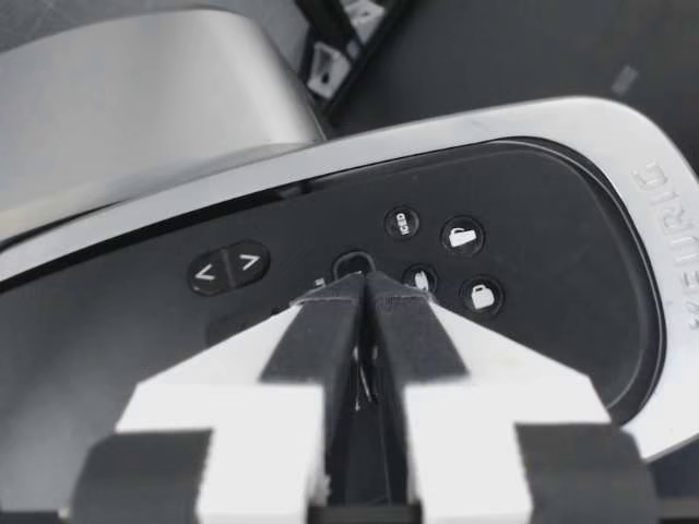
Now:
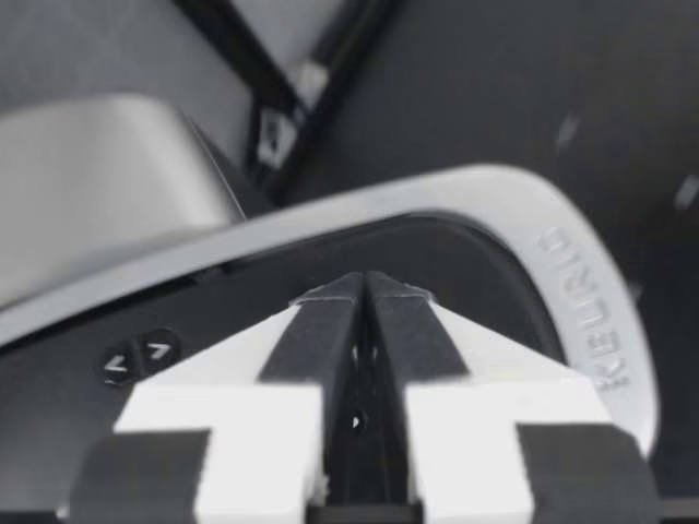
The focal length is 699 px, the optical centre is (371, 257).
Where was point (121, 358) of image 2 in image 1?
[210, 267]
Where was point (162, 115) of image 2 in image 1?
[244, 29]
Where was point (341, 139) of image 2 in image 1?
[392, 76]
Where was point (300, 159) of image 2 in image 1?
[350, 95]
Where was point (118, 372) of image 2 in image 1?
[208, 282]
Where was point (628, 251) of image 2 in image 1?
hidden
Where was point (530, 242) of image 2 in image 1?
[626, 176]
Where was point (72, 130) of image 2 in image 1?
[155, 39]
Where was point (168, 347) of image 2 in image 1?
[259, 259]
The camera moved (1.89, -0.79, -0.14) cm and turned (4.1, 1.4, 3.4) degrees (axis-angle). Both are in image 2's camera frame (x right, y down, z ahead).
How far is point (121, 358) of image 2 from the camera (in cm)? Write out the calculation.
In image 1: (210, 267)
Lens distortion: small
With the camera's turn undone = (210, 267) rotated by (-4.1, -1.4, -3.4) degrees = (194, 328)
Shift in x = 194 − 121 = 73 px
Pixels from centre = 194 − 371 = -177 px
Depth = (focal length × move right − pixels from centre × move ahead) / shift = (699 × 1.89 − (-177) × (-0.14)) / 73 = (1321.11 − 24.78) / 73 = 1296.33 / 73 = 17.8 cm
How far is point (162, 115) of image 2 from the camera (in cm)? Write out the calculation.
In image 1: (244, 29)
Lens distortion: small
With the camera's turn undone = (244, 29) rotated by (-4.1, -1.4, -3.4) degrees = (217, 90)
Shift in x = 217 − 162 = 55 px
Pixels from centre = 217 − 371 = -154 px
Depth = (focal length × move right − pixels from centre × move ahead) / shift = (699 × 1.89 − (-154) × (-0.14)) / 55 = (1321.11 − 21.56) / 55 = 1299.55 / 55 = 23.6 cm
